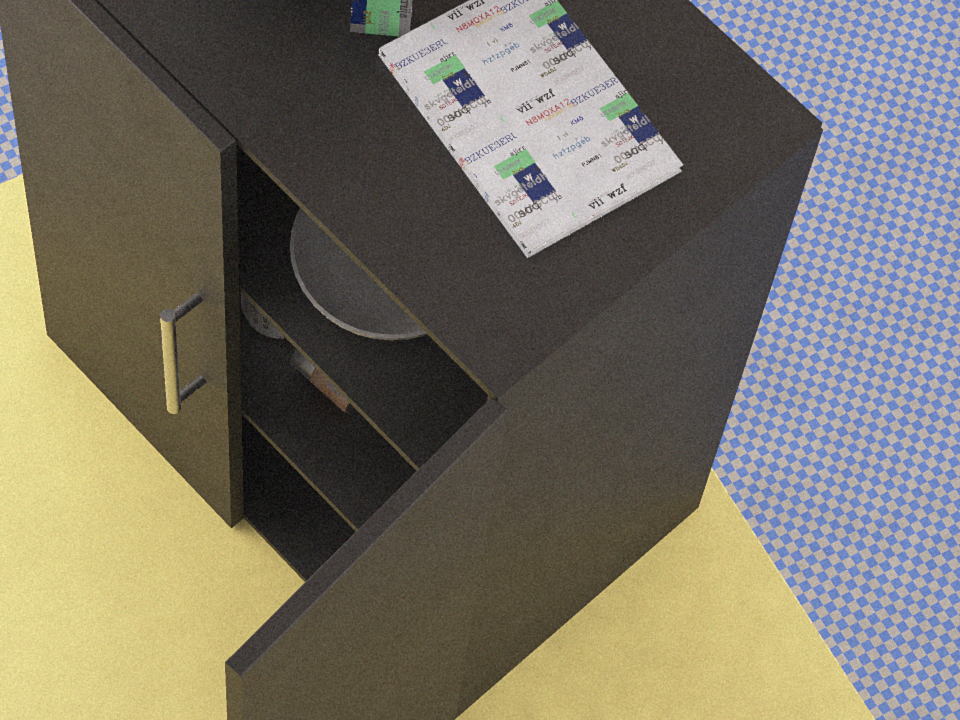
sensor-to-book at column 530, row 115 distance:
2.00 m
sensor-to-point at column 583, row 393 distance:
2.06 m
sensor-to-point at column 128, row 237 distance:
2.26 m
sensor-to-point at column 6, row 111 distance:
3.51 m
